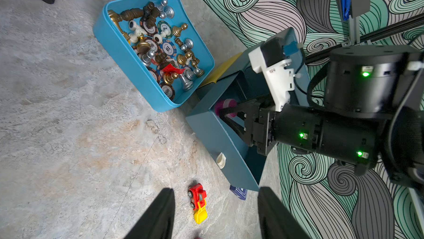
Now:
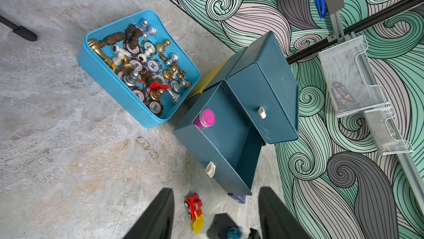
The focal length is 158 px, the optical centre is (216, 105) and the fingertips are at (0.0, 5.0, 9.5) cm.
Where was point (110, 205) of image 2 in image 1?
[115, 185]
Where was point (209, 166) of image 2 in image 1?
[219, 157]
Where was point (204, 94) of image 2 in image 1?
[220, 84]
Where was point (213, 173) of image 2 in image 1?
[224, 165]
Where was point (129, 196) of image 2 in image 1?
[135, 178]
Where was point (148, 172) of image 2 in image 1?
[155, 156]
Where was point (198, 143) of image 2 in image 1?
[212, 132]
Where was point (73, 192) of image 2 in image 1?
[80, 167]
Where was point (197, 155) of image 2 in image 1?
[208, 144]
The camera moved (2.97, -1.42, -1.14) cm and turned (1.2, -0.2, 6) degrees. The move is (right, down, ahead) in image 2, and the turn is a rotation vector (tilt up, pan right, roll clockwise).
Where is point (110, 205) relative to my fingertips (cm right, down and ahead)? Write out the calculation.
Match in image 1: (115, 185)
Lens distortion: small
Corrected for the turn = (115, 185) rotated by (-1.2, 0.2, -6) degrees = (124, 199)
Parallax in x = 124 - 110 = 14 px
Pixels from centre = 124 - 216 = -92 px
Depth = (focal length * move right - pixels from centre * move ahead) / parallax = (158 * 2.97 - (-92) * (-1.14)) / 14 = (469.26 - 104.88) / 14 = 364.38 / 14 = 26.0 cm
Right of the camera: about -17.5 cm
Down from the camera: about 15.4 cm
Offset = (right, down, depth) - fingertips = (-17.5, 15.4, 26.0) - (0.0, 5.0, 9.5) = (-17.5, 10.4, 16.5) cm
Between the fingers? no
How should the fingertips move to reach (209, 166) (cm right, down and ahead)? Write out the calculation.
Match in image 1: (219, 157)
Lens distortion: small
Corrected for the turn = (219, 157) rotated by (-1.2, 0.2, -6) degrees = (225, 160)
Parallax in x = 225 - 209 = 16 px
Pixels from centre = 225 - 216 = 9 px
Depth = (focal length * move right - pixels from centre * move ahead) / parallax = (158 * 2.97 - 9 * (-1.14)) / 16 = (469.26 - (-10.26)) / 16 = 479.52 / 16 = 30.0 cm
Right of the camera: about -1.3 cm
Down from the camera: about 10.8 cm
Offset = (right, down, depth) - fingertips = (-1.3, 10.8, 30.0) - (0.0, 5.0, 9.5) = (-1.3, 5.8, 20.5) cm
Between the fingers? no
